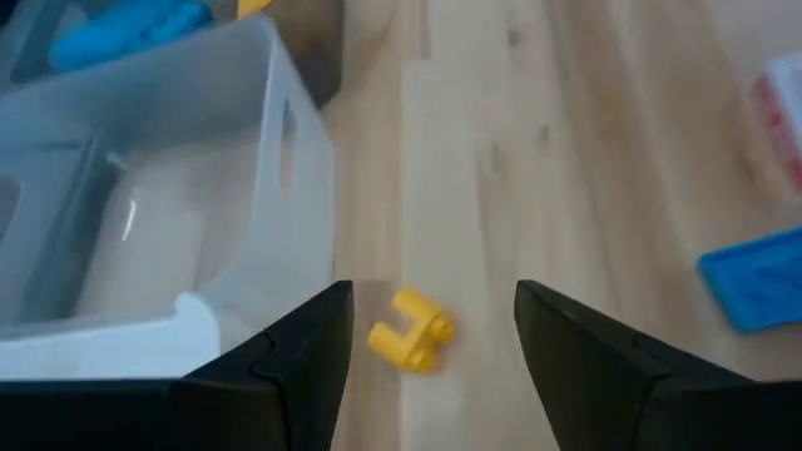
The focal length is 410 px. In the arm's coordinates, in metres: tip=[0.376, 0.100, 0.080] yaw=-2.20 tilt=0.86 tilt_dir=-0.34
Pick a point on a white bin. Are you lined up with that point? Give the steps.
White bin: at (188, 123)
Where the gripper would land, going straight down: (489, 354)
Gap right in the image ~ -0.177 m
Gap up in the image ~ 0.152 m
Image right, in the arm's axes = (cos(yaw), sin(yaw)) = (cos(-2.20), sin(-2.20)) = (-0.589, -0.808)
Image up, in the arm's axes = (-sin(yaw), cos(yaw)) = (0.808, -0.589)
Move = gap right * image right + gap up * image up = -0.177 * (-0.589, -0.808) + 0.152 * (0.808, -0.589) = (0.227, 0.053) m
New position = tip + move = (0.376, 0.100) + (0.227, 0.053) = (0.603, 0.153) m
Distance to move = sqrt(0.227**2 + 0.053**2) = 0.233 m
Lined up (within 0.02 m)? 0.233 >= 0.02, so no
